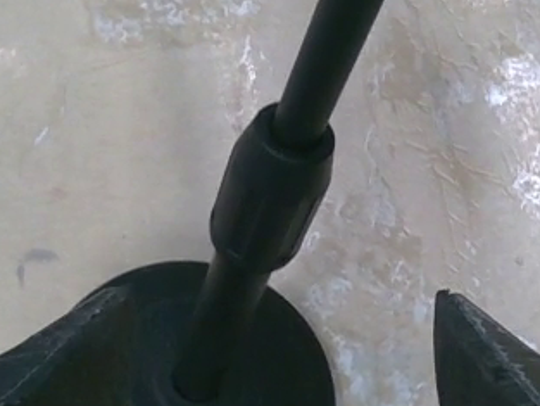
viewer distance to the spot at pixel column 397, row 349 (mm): 307
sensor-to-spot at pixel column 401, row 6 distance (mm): 328
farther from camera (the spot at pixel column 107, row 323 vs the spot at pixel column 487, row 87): spot at pixel column 487, row 87
